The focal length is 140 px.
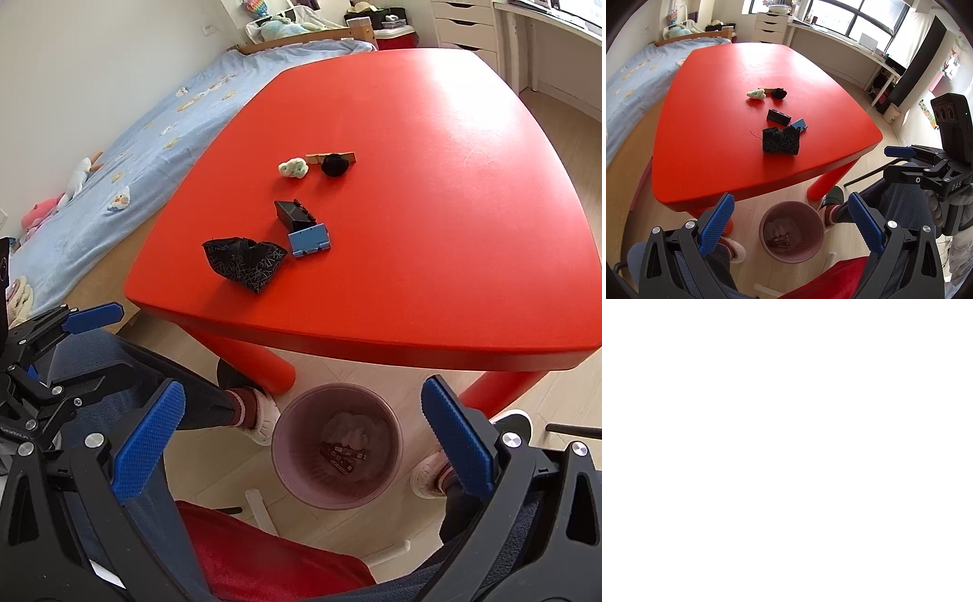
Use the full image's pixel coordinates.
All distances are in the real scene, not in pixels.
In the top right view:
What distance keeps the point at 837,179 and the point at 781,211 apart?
0.243 m

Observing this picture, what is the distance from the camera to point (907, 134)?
3.966 feet

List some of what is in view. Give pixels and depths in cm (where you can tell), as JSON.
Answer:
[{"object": "black patterned wrapper", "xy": [781, 143], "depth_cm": 19.2}, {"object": "long white desk", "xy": [835, 37], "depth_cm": 100.9}, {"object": "blue sheet", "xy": [633, 76]}, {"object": "pink bin", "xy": [792, 232], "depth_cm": 54.8}, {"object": "small blue box", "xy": [800, 125]}, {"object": "green-white wad", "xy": [756, 93], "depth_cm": 26.1}]

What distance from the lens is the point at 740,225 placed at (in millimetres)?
532

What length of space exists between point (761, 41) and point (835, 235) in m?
1.822

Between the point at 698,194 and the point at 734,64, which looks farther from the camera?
the point at 734,64

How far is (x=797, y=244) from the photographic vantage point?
51.2cm

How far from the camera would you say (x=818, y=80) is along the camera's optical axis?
16.02 inches

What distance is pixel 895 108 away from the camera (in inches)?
52.63

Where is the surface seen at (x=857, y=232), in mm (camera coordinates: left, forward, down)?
(-370, 643, 425)

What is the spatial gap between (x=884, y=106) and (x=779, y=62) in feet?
5.402

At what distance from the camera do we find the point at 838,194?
0.669m

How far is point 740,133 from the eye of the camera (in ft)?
0.699

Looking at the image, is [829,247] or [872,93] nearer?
[829,247]

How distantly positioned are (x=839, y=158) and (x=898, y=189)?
17.7 centimetres

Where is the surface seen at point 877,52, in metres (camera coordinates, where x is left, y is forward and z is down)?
(-1.259, 1.341, -1.496)

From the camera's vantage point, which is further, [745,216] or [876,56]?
[876,56]

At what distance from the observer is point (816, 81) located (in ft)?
1.308
